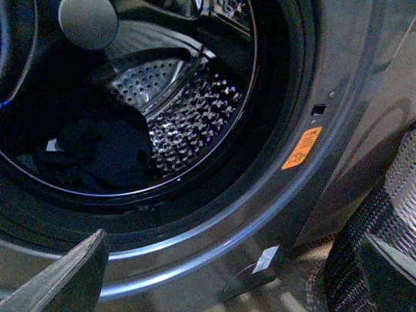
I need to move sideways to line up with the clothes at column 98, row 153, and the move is 17.3 centimeters to the left.
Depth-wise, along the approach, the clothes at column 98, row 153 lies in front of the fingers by 36.3 centimeters.
